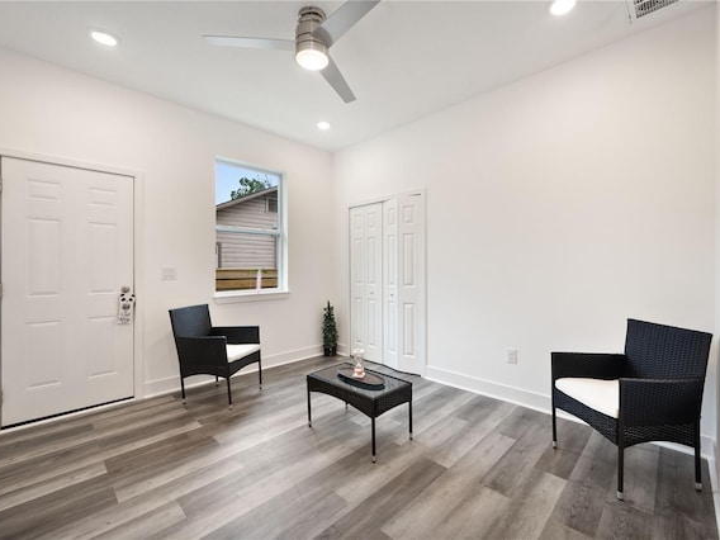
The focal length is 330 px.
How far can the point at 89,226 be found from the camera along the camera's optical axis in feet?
10.1

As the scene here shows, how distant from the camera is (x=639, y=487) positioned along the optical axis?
1868mm

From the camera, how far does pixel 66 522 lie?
173cm

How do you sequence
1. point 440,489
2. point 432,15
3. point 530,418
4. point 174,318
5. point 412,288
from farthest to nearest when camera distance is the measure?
1. point 412,288
2. point 174,318
3. point 530,418
4. point 432,15
5. point 440,489

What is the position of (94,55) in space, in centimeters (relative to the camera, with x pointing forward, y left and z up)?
(278, 218, 177)

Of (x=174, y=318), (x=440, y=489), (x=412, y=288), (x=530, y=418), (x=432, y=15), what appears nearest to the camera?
(x=440, y=489)

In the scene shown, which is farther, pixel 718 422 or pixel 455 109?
pixel 455 109

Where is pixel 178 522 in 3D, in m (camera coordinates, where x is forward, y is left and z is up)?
(1.70, 0.92, -1.28)

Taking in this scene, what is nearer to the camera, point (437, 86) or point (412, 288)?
point (437, 86)

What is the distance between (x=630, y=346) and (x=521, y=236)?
1.21 m

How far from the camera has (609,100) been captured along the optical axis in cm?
254

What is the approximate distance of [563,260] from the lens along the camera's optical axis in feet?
9.16

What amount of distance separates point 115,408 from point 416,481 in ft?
9.23

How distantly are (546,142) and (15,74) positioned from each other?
4.45m

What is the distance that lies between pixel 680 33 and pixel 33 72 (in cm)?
498

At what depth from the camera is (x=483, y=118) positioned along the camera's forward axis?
3306 mm

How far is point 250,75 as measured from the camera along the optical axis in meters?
3.03

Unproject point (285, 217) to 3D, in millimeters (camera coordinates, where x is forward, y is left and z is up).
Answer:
(4511, 999, 717)

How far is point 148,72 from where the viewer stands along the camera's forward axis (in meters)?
3.01

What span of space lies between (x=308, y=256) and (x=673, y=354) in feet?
12.8

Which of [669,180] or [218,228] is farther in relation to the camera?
[218,228]

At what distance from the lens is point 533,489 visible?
1.88 m

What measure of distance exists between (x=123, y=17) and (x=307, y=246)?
2.92m
